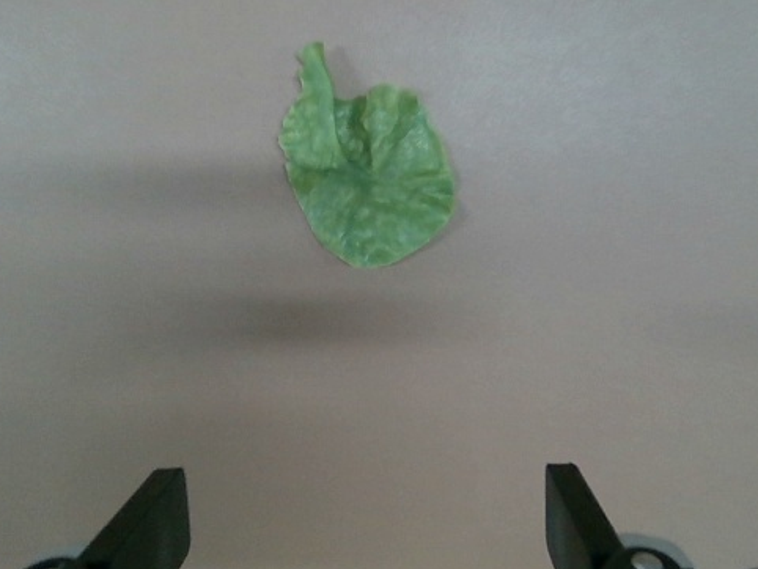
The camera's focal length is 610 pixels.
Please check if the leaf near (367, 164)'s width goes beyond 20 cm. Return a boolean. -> false
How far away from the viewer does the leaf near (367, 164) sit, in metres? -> 0.39 m from the camera.
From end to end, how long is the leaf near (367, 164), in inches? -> I'd say 6 in.
